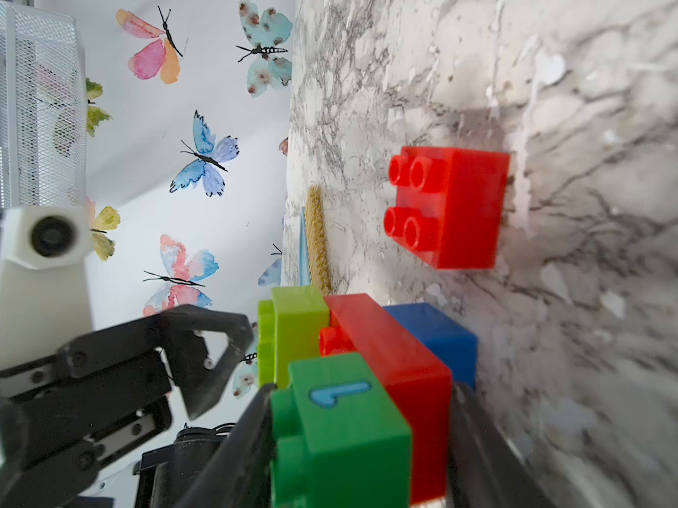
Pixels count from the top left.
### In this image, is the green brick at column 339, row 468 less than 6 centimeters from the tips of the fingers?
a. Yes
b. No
a

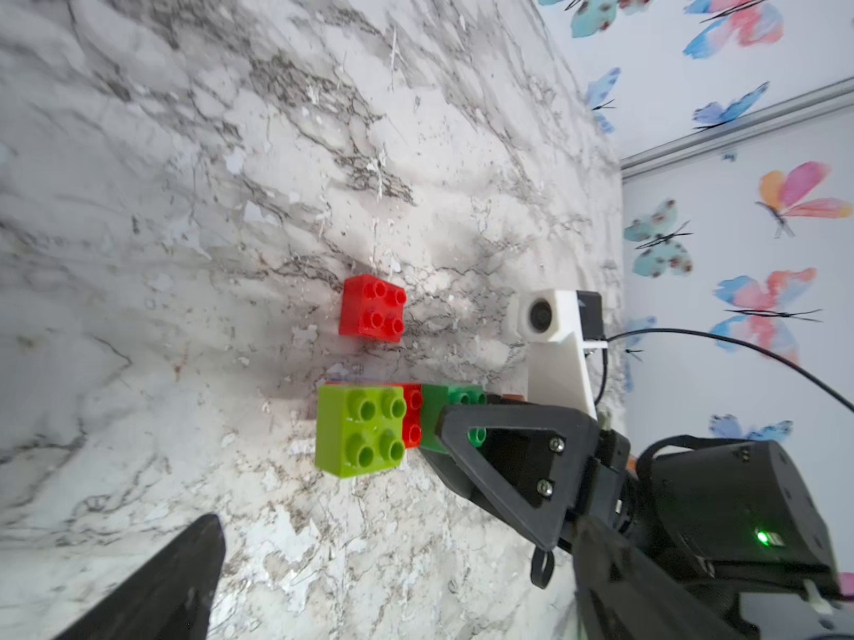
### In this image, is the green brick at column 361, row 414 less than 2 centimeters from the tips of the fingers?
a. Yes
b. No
b

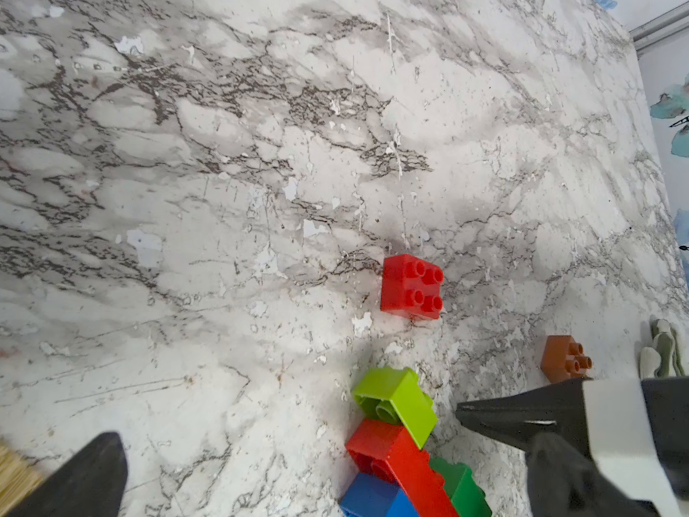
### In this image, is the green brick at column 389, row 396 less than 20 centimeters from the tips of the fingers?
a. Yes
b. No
a

